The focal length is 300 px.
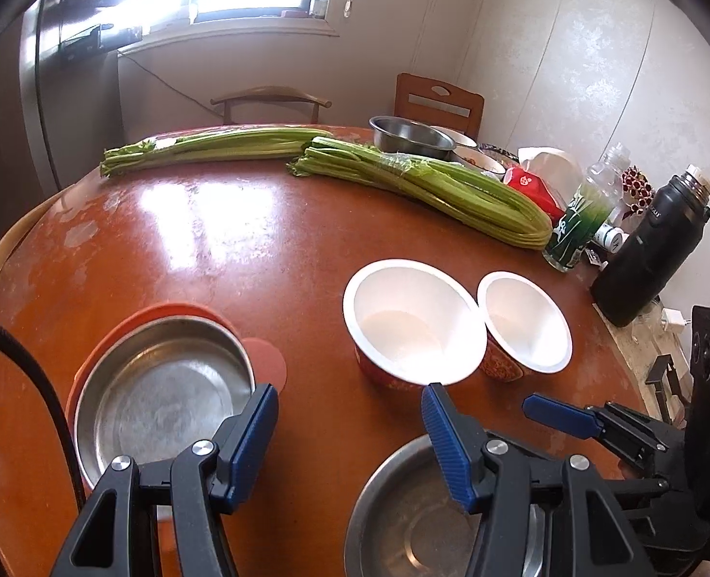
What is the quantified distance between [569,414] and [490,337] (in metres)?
0.09

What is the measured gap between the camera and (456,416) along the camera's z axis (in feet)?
0.29

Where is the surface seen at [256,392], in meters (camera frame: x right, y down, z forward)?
(-0.038, 0.040, 0.107)

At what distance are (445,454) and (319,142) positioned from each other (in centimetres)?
44.5

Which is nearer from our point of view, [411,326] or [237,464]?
[237,464]

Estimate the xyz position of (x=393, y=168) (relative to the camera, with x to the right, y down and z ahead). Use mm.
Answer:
(53, -169, 392)

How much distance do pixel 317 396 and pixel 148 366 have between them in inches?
5.10

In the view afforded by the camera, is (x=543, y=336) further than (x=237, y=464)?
Yes

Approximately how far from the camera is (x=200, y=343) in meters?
0.18

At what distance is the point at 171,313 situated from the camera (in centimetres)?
18.6

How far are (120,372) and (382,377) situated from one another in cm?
19.8

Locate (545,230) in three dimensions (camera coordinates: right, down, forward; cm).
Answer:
(28.1, -9.1, 37.1)

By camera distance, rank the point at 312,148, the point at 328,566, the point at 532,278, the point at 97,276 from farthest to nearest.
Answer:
the point at 312,148 → the point at 532,278 → the point at 97,276 → the point at 328,566

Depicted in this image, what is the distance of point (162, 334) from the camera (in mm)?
181

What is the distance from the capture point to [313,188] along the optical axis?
40.0 centimetres

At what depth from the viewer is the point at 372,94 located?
1140 millimetres

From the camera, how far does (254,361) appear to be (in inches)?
6.99

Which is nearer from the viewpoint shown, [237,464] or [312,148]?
[237,464]

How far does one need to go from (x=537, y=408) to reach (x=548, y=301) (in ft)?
0.45

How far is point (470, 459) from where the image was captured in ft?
0.22

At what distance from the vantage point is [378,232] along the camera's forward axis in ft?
1.16

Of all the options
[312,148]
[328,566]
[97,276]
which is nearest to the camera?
[328,566]

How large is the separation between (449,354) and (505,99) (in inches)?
48.04
